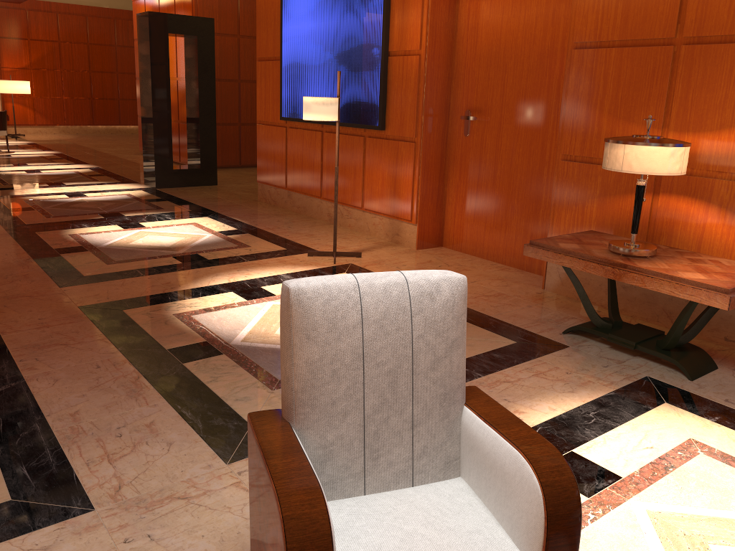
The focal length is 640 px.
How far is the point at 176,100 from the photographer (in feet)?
40.1

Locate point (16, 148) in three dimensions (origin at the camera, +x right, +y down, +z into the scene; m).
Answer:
(-7.96, -2.29, 14.41)

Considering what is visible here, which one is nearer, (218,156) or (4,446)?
(4,446)

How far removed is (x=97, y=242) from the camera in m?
6.08

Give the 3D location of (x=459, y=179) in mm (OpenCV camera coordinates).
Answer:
(892, -681, 6152)

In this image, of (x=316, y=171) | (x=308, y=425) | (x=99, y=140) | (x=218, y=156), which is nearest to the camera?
(x=308, y=425)

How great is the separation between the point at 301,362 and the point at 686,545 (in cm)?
153

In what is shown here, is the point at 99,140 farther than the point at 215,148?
Yes

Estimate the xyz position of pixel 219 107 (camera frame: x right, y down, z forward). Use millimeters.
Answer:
(-2757, -2644, 11829)

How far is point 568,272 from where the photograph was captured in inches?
156

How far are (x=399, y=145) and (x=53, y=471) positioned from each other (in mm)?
4475

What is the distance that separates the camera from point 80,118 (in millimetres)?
19304

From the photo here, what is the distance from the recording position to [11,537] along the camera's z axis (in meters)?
2.10

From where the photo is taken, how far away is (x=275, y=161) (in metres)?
8.19

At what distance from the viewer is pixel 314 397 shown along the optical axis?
1.72 metres

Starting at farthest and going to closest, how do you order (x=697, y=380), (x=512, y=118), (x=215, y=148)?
1. (x=215, y=148)
2. (x=512, y=118)
3. (x=697, y=380)

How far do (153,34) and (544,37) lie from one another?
5.98 m

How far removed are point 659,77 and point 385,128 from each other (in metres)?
2.82

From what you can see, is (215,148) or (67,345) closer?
(67,345)

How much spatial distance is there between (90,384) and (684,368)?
3.16 m

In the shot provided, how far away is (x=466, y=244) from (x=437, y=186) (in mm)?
639

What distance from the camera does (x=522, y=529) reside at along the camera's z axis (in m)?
1.59

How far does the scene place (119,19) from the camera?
19.4 m
